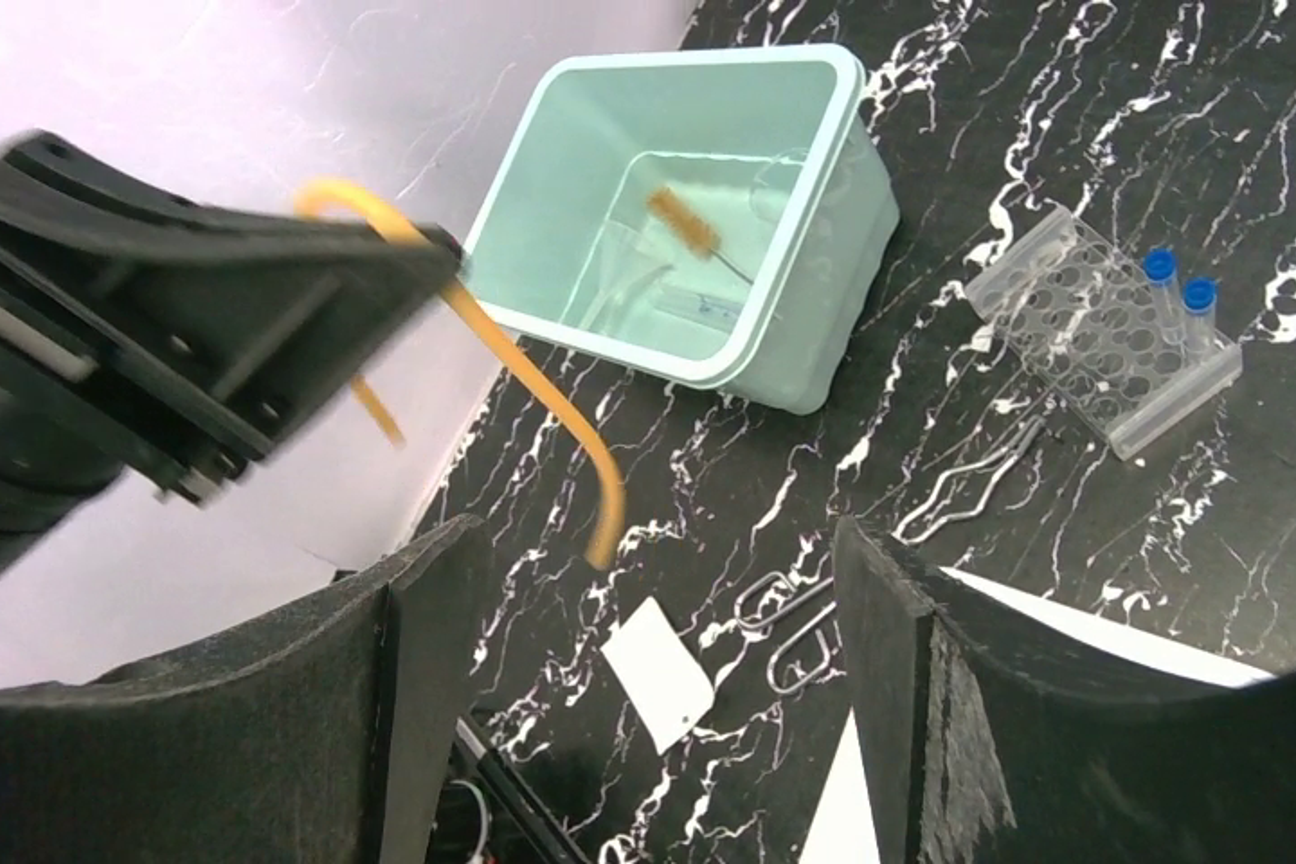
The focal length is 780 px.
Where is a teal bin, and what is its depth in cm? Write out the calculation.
Position in the image: (726, 126)
Opposite edges: (515, 137), (881, 253)
Apparent span = √((881 - 515)² + (253 - 137)²) = 384 px
Actual span ≈ 29.4 cm
Depth = focal length · actual span / apparent span = 780 · 29.4 / 384 = 59.7 cm
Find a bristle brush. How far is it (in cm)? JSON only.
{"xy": [666, 207], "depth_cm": 66.9}
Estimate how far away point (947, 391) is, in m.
0.503
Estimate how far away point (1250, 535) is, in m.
0.390
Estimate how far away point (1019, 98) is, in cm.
53.4
